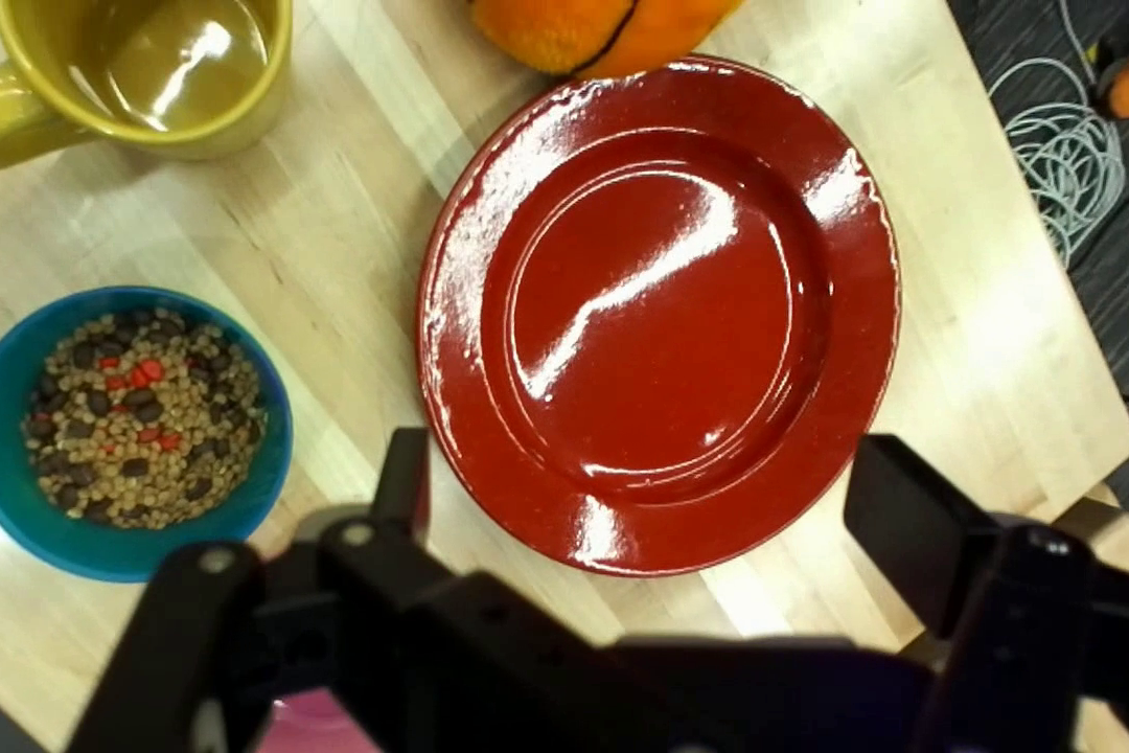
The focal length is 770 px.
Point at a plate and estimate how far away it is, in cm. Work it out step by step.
Location: (660, 310)
Endpoints: (419, 371), (897, 270)
Size in pixels = √((897 - 419)² + (371 - 270)²) = 489 px
Real size ≈ 24.9 cm
Depth = focal length × real size / size in pixels = 770 × 24.9 / 489 = 39.2 cm
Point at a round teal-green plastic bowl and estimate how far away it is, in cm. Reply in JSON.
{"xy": [102, 552], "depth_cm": 31.0}
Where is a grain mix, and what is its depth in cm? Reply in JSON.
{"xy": [144, 425], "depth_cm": 32.7}
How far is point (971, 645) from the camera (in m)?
0.085
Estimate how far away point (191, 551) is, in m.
0.105
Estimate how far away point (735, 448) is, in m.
0.414
